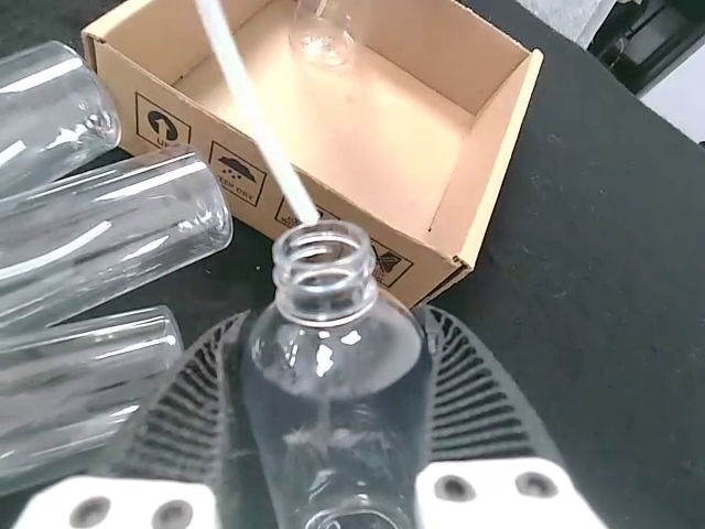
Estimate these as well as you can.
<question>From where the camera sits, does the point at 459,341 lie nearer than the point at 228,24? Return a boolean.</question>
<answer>True</answer>
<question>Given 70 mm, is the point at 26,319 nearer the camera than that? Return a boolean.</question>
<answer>False</answer>
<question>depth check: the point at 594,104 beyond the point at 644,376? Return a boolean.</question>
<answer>True</answer>
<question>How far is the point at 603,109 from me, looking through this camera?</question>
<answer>370 mm</answer>
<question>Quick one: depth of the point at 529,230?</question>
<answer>279 mm</answer>
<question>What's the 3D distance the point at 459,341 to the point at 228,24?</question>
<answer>225 mm</answer>
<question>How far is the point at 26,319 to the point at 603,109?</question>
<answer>380 mm</answer>
